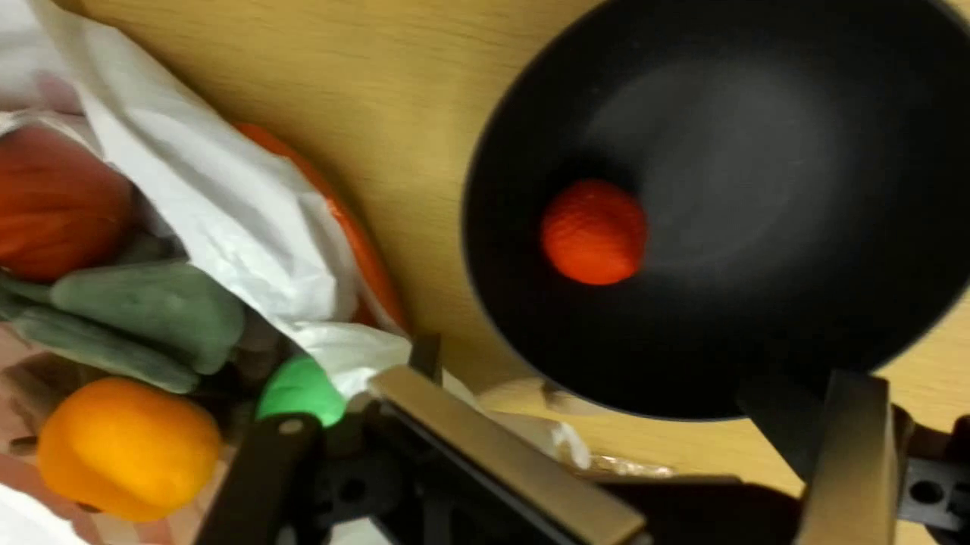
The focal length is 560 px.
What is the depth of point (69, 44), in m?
0.224
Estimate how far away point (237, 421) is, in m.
0.284
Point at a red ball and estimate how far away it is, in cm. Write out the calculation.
Location: (594, 232)
Endpoints: (540, 233), (647, 233)
Size in pixels = 647 − 540 = 107 px
Physical size ≈ 4.3 cm
Depth = focal length × physical size / size in pixels = 560 × 4.3 / 107 = 22.5 cm
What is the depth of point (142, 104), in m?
0.223
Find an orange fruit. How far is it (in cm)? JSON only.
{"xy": [129, 450], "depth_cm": 23.7}
